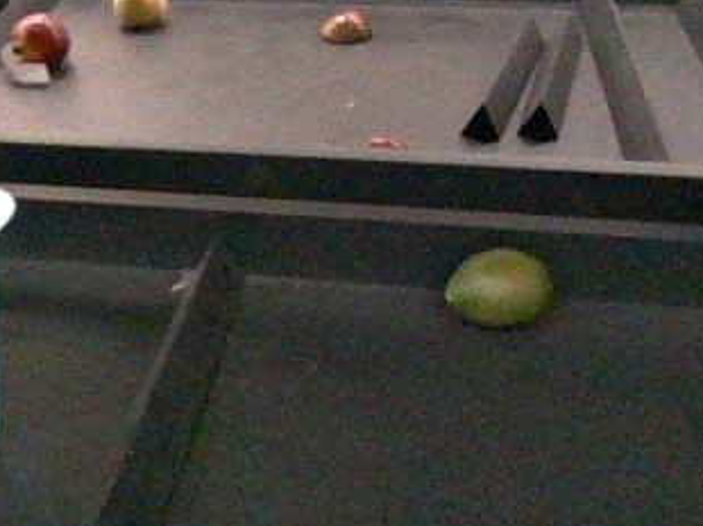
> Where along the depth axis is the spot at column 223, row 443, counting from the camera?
The depth is 26.4 inches.
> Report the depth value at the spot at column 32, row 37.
47.8 inches from the camera.
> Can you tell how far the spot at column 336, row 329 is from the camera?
The spot at column 336, row 329 sits about 31.1 inches away.
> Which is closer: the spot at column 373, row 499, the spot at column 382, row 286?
The spot at column 373, row 499, by the look of it.
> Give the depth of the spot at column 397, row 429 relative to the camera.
The spot at column 397, row 429 sits about 27.1 inches away.
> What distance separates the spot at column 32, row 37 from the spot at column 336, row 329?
Approximately 27.7 inches.
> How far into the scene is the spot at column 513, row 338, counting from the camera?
Looks like 30.9 inches.
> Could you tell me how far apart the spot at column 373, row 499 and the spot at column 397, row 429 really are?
Roughly 2.9 inches in a straight line.
